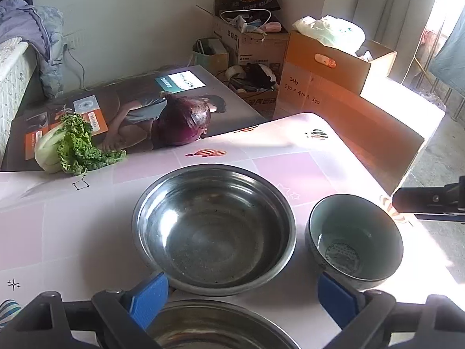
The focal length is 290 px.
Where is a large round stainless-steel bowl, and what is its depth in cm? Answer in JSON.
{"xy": [215, 228], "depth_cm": 33.7}
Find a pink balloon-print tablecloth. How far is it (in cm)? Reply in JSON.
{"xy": [24, 238], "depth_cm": 29.8}
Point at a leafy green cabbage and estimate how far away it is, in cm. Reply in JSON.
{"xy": [71, 145], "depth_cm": 40.8}
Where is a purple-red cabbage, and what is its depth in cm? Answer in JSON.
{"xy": [183, 124], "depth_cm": 46.5}
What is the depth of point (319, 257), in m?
0.270
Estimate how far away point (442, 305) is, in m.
0.075
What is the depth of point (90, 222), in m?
0.327
